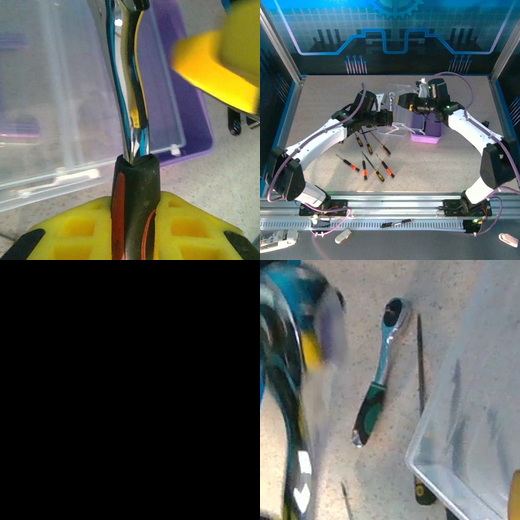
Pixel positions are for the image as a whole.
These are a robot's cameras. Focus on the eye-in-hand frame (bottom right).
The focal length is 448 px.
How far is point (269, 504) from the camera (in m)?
0.595
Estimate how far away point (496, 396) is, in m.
0.343
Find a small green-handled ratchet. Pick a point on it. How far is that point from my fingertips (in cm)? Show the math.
Where the fingertips would meet: pixel (378, 493), depth ≈ 9.3 cm
Small green-handled ratchet: pixel (380, 374), depth ≈ 45.1 cm
Ahead = object depth − fingertip depth = 45.1 − 9.3 = 35.8 cm
Right of the fingertips ≈ 0.7 cm
Down from the fingertips ≈ 1.3 cm
Straight-line distance = √(ahead² + right² + down²) = √(35.8² + 0.7² + 1.3²) = 35.8 cm
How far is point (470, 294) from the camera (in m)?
0.387
